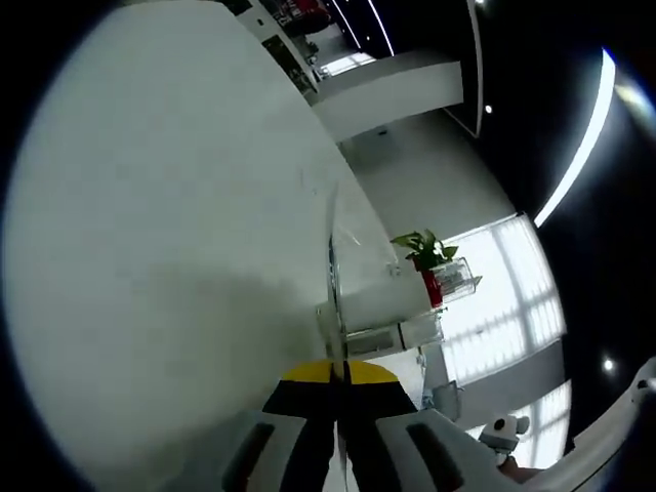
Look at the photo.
Estimate the camera's range to the point at (222, 169). No need to be exact.
=> 164 mm.
Estimate how far from the lens the point at (202, 304) is. No need to be exact.
=> 111 mm.
What's the distance to the point at (484, 191) from the camera position? No need to be exact.
=> 2235 mm.
Camera distance of the point at (451, 193)? No need to be exact.
=> 2406 mm.
Compute the depth difference, the point at (298, 194) minus the point at (258, 284). No need to be exact.
=> 140 mm.
